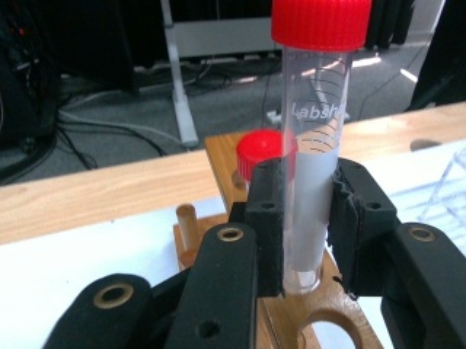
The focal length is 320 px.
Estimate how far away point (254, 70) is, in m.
1.97
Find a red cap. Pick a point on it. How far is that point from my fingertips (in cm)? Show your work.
Where the fingertips would meet: at (303, 196), depth ≈ 11.4 cm
Red cap: at (316, 25), depth ≈ 5.9 cm
Ahead = object depth − fingertip depth = 5.9 − 11.4 = -5.5 cm
Right of the fingertips ≈ -0.2 cm
Down from the fingertips ≈ -3.6 cm
Distance = √(ahead² + right² + down²) = √((-5.5)² + (-0.2)² + (-3.6)²) = 6.6 cm
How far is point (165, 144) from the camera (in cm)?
137.4
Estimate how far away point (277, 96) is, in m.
1.73
